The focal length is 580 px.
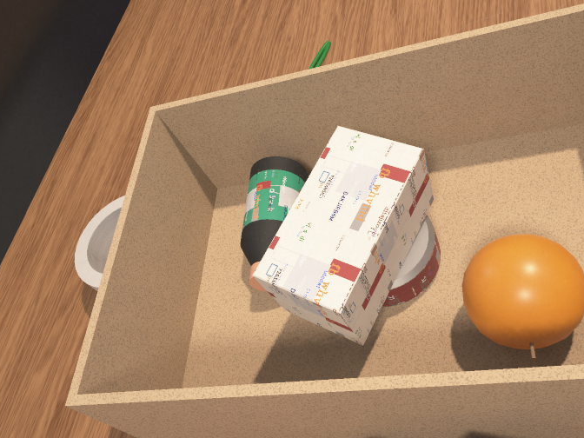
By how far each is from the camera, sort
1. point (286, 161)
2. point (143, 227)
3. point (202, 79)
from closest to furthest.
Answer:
point (143, 227), point (286, 161), point (202, 79)

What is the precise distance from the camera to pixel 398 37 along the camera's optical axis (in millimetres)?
629

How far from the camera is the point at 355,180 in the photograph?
0.40m

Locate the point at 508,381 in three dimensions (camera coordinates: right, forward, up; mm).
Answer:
(106, 282, -79)

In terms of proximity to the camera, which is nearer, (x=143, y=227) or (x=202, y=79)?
(x=143, y=227)

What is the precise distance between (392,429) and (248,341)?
6.22 inches

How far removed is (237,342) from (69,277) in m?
0.23

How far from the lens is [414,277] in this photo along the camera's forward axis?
429 millimetres

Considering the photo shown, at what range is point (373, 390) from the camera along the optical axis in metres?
0.31

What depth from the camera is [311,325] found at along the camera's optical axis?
47.3cm

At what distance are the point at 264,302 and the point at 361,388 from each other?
0.20 metres

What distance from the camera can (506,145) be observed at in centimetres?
49.9

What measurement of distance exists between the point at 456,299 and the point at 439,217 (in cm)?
7.6

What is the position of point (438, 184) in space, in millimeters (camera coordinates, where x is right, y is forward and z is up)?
(127, 502, 30)

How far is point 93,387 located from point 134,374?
0.146 feet

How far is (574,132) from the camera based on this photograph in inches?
18.92

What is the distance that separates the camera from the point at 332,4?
0.70 m

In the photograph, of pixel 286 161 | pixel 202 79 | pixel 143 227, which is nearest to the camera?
pixel 143 227

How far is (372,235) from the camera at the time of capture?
372 millimetres

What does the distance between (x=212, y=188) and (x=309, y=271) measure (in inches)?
9.55

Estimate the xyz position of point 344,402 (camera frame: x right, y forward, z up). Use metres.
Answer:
(0.030, 0.328, -0.103)

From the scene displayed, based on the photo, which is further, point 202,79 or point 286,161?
point 202,79
